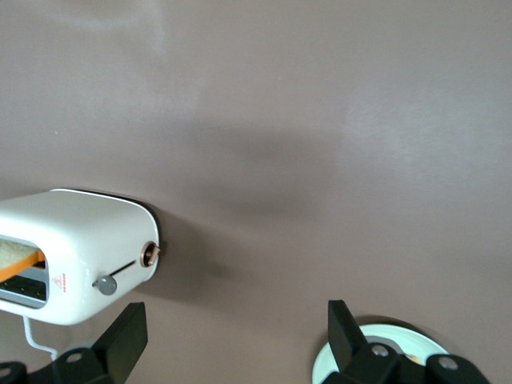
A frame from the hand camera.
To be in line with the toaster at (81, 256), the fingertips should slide 0.197 m to the left.
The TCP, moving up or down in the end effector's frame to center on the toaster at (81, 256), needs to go 0.046 m down.
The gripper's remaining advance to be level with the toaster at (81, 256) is 0.193 m.
